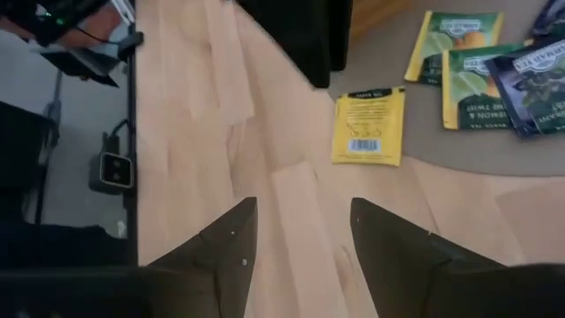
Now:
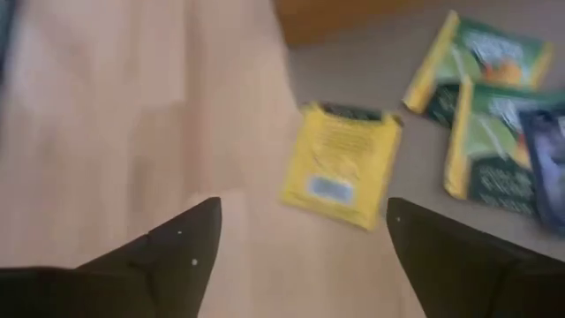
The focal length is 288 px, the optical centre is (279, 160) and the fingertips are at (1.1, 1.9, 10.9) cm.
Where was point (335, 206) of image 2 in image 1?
[370, 156]
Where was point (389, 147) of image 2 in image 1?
[401, 109]
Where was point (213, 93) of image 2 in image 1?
[273, 105]
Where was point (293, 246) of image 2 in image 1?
[347, 188]
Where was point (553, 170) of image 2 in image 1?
[517, 95]
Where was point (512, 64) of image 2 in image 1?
[476, 34]
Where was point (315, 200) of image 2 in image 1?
[356, 155]
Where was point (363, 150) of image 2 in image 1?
[382, 115]
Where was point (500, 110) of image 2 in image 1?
[472, 66]
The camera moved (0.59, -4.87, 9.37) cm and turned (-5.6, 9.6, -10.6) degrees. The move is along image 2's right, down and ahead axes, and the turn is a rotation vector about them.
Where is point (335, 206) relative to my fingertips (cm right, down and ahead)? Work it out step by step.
Match in image 1: (370, 156)
Lens distortion: small
Without the rotation = (370, 156) rotated by (5.6, -9.6, 10.6) degrees = (321, 140)
Parallax in y = 140 - 206 = -66 px
Pixels from centre = 140 - 160 = -20 px
Depth = (focal length × move down - pixels from centre × move ahead) / parallax = (288 × (-4.87) - (-20) × 9.37) / (-66) = (-1402.56 - (-187.4)) / (-66) = -1215.16 / (-66) = 18.4 cm
Right of the camera = (x - centre x) × depth / focal length = (335 - 279) × 18.4 / 288 = 3.6 cm
Down from the camera = (y - centre y) × depth / focal length = (206 - 160) × 18.4 / 288 = 2.9 cm
From the fingertips = (right, down, depth) - fingertips = (3.6, 2.9, 18.4) - (1.1, 1.9, 10.9) = (2.5, 1.0, 7.5) cm
Between the fingers? no
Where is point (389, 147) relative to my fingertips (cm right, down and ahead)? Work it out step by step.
Match in image 1: (401, 109)
Lens distortion: small
Without the rotation = (401, 109) rotated by (5.6, -9.6, 10.6) degrees = (359, 102)
Parallax in y = 102 - 147 = -45 px
Pixels from centre = 102 - 160 = -58 px
Depth = (focal length × move down - pixels from centre × move ahead) / parallax = (288 × (-4.87) - (-58) × 9.37) / (-45) = (-1402.56 - (-543.46)) / (-45) = -859.1 / (-45) = 19.1 cm
Right of the camera = (x - centre x) × depth / focal length = (389 - 279) × 19.1 / 288 = 7.3 cm
Down from the camera = (y - centre y) × depth / focal length = (147 - 160) × 19.1 / 288 = -0.9 cm
From the fingertips = (right, down, depth) - fingertips = (7.3, -0.9, 19.1) - (1.1, 1.9, 10.9) = (6.2, -2.8, 8.2) cm
Between the fingers? no
